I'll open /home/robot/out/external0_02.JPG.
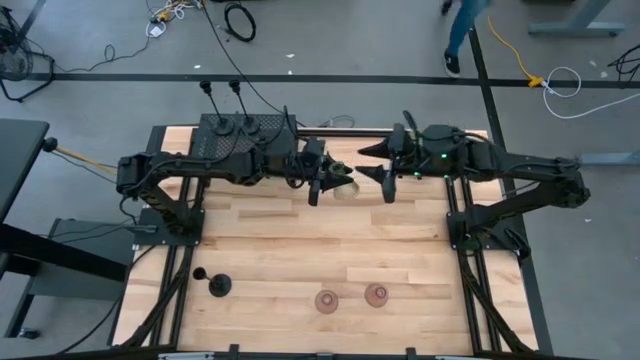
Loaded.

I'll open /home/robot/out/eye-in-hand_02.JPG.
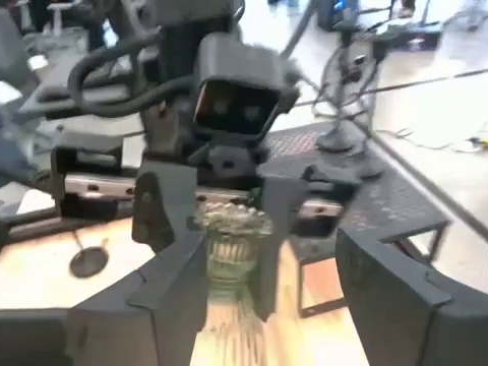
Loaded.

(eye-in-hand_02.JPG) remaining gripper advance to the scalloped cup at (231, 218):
5 centimetres
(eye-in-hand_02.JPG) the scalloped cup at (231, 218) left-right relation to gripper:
Left
